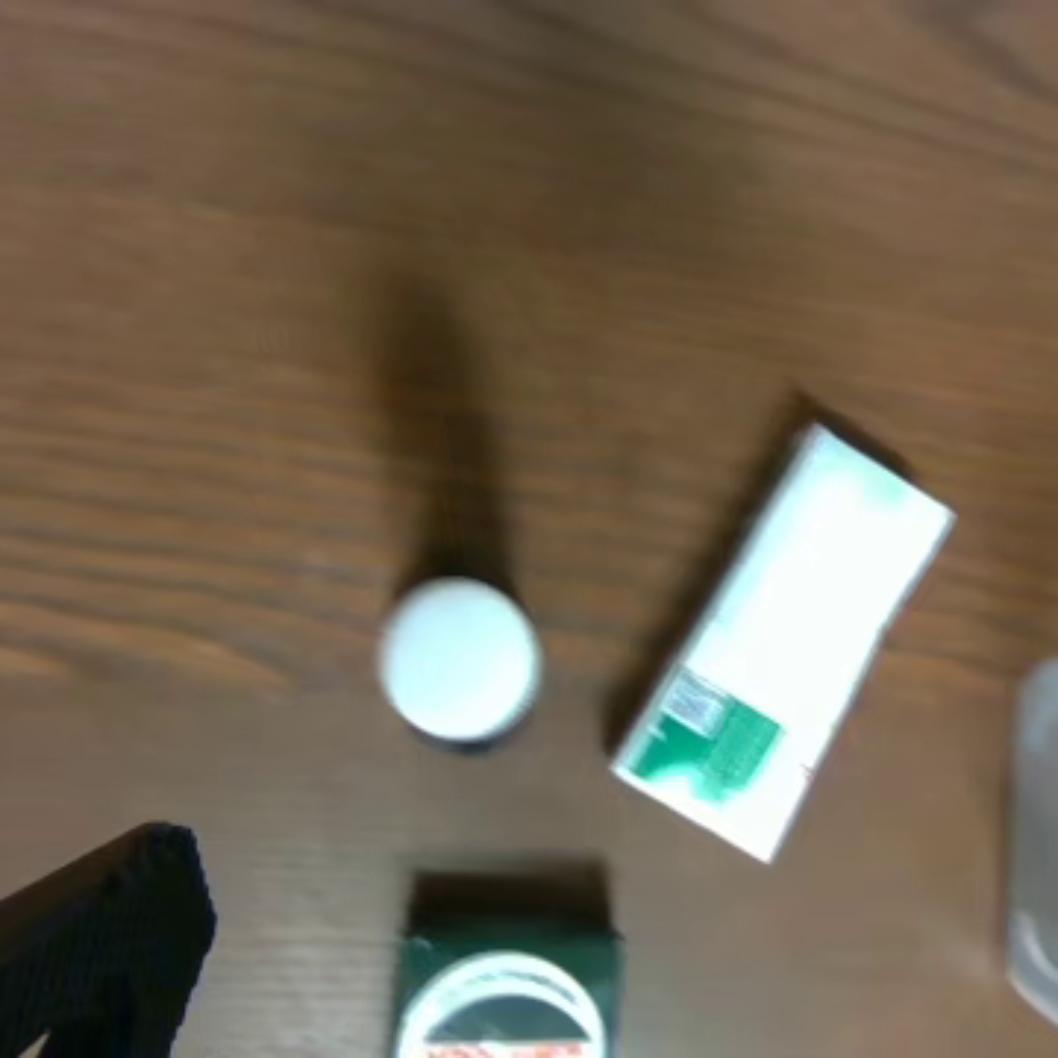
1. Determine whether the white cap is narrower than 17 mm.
no
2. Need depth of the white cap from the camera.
178 mm
